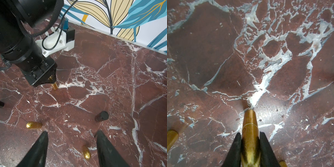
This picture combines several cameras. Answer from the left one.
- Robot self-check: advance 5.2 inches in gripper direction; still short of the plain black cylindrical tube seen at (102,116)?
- No.
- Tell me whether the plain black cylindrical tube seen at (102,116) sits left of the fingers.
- No.
